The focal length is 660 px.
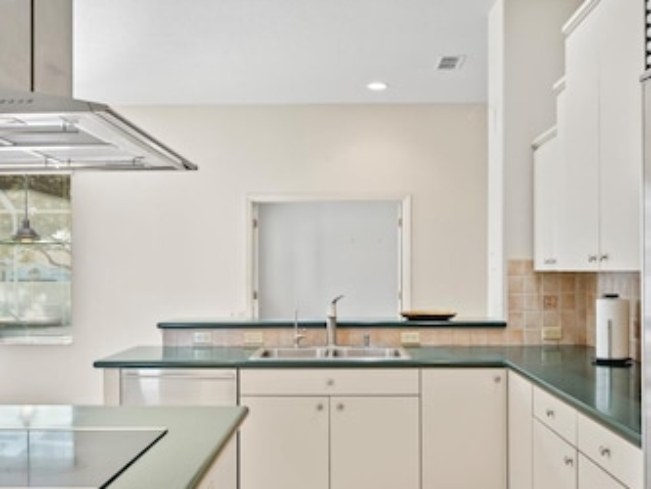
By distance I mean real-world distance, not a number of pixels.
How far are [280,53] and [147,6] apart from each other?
1.12 m

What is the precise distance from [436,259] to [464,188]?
699 millimetres

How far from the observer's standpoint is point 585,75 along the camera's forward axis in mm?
2740

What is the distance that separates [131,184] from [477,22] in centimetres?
349

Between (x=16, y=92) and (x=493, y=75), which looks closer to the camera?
(x=16, y=92)

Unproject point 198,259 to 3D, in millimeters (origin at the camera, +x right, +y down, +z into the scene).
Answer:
(-1163, 138, 6128)

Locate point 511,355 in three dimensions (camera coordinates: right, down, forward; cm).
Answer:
(95, 57, 337)

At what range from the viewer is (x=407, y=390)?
10.8 feet

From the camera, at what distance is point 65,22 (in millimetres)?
1962

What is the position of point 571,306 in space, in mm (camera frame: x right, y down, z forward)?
(1392, 349, 3707)

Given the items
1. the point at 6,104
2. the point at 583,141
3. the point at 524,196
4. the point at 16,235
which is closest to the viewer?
the point at 6,104

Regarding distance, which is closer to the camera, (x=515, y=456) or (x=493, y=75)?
(x=515, y=456)

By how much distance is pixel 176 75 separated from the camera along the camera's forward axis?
5280mm

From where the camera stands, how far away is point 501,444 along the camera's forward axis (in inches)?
127

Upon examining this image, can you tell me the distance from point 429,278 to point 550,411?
11.6ft

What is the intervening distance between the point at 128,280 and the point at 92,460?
4753 mm

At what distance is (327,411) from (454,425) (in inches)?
24.9

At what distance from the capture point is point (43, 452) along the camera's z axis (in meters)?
1.64

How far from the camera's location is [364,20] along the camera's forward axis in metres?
4.14

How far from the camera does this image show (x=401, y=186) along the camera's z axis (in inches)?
242

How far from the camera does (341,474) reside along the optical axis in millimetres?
3284

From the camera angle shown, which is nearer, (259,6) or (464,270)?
(259,6)

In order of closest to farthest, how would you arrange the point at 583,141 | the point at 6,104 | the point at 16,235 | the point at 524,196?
the point at 6,104 → the point at 583,141 → the point at 524,196 → the point at 16,235
